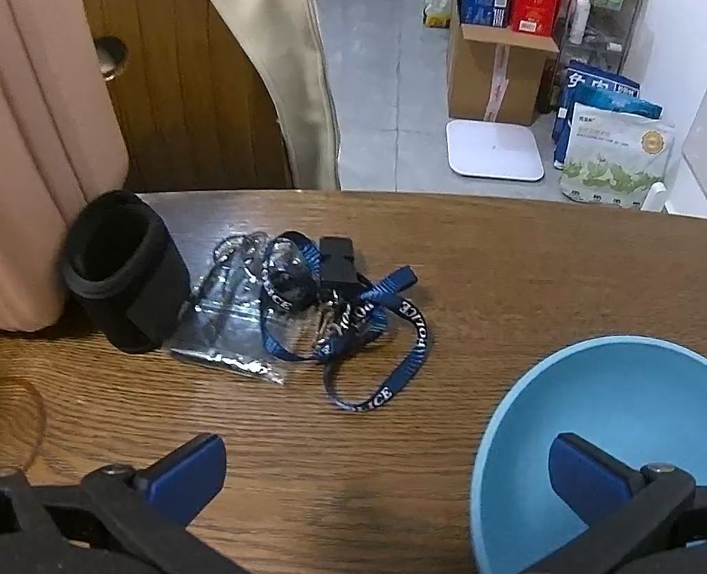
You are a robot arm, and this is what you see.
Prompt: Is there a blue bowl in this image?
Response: yes

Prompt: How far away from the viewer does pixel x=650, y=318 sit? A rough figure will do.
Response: 29 cm

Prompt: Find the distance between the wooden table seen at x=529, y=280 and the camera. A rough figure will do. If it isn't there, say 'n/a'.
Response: 31 cm

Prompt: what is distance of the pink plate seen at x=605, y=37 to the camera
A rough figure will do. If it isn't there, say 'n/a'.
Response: n/a

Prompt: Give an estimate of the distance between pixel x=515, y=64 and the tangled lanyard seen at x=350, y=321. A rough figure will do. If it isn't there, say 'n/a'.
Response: 153 cm

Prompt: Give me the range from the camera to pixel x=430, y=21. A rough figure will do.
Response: 221 cm

